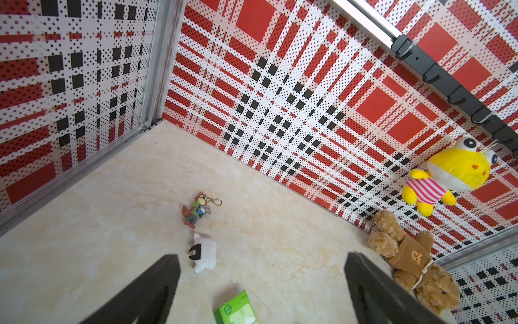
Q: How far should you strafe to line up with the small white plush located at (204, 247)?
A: Left by 102 mm
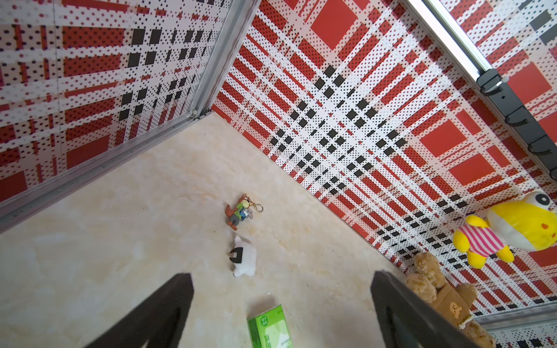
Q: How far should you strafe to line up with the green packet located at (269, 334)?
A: Left by 15 mm
